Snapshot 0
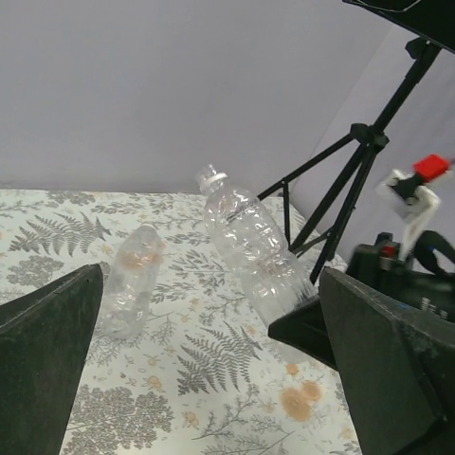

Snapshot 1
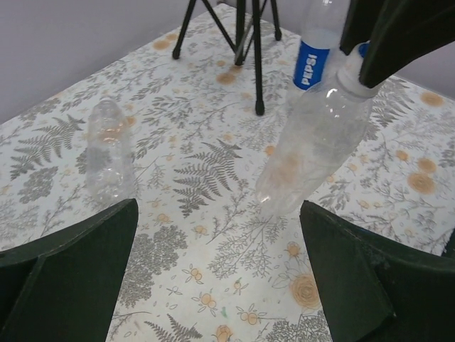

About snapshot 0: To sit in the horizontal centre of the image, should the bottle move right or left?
right
